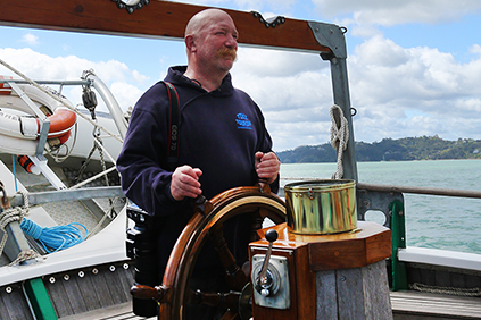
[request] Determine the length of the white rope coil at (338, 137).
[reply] 0.4m.
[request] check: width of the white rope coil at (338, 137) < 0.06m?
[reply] No.
